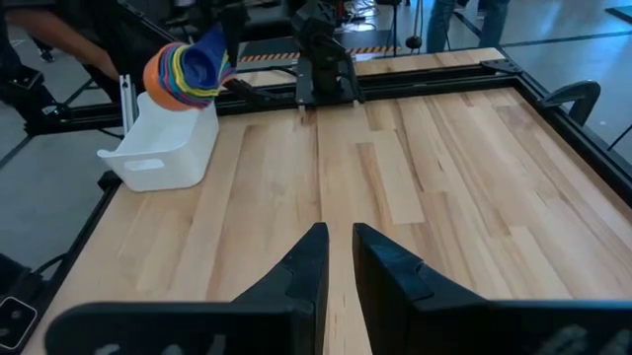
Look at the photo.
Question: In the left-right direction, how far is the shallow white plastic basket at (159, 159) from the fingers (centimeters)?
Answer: left by 23.1 centimeters

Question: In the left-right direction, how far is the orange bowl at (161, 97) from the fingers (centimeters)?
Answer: left by 20.0 centimeters

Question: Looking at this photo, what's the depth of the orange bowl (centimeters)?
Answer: 40.0 centimeters

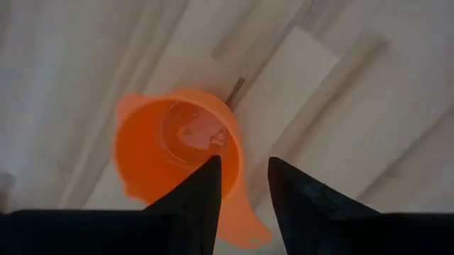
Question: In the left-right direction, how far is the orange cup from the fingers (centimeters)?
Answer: left by 5.2 centimeters

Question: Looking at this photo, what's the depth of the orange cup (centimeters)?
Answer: 18.8 centimeters

